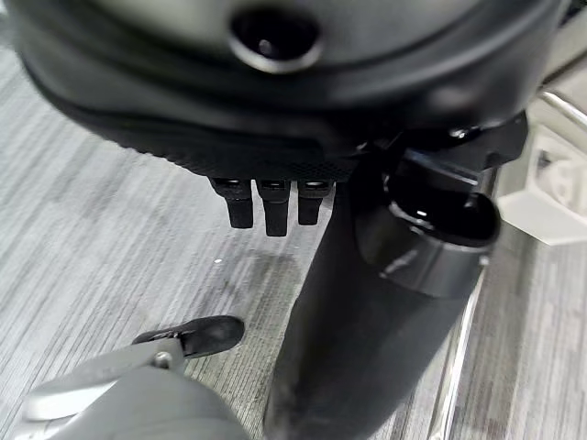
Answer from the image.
Which is farther from the spot the photo was taken from, the point at (237, 238) or the point at (517, 263)? Format: JSON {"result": "point at (517, 263)"}
camera to the point at (18, 71) distance pls
Use meters. Format: JSON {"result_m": 0.58}
Are the camera and the point at (444, 251) separated by more than 0.2 meters? Format: JSON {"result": false}
